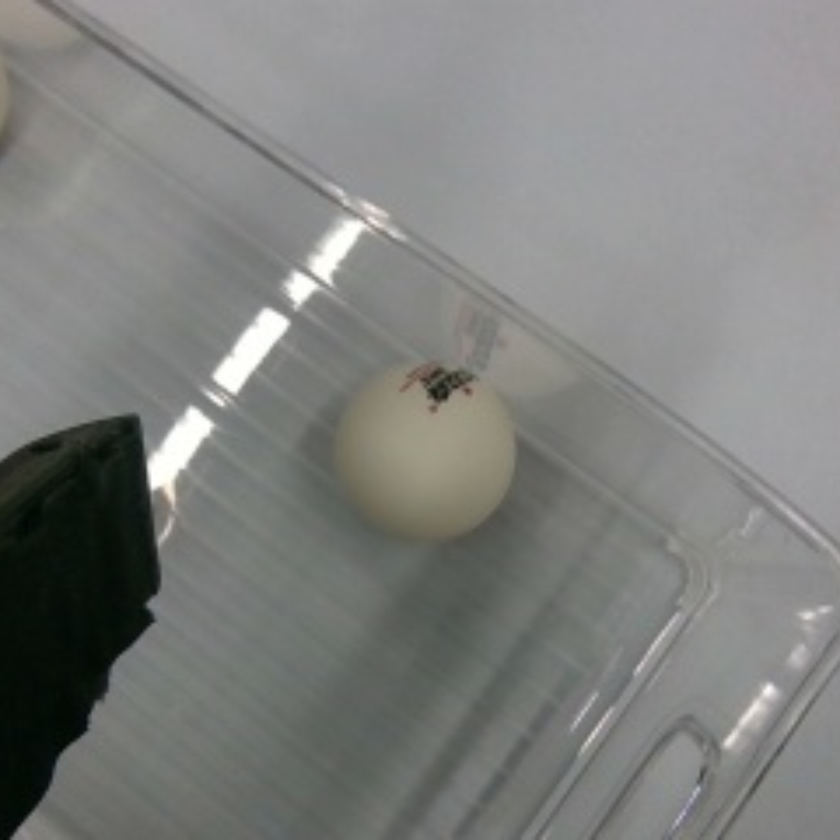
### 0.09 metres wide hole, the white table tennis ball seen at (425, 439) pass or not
Yes.

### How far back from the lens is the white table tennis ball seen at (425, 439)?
0.17 metres.

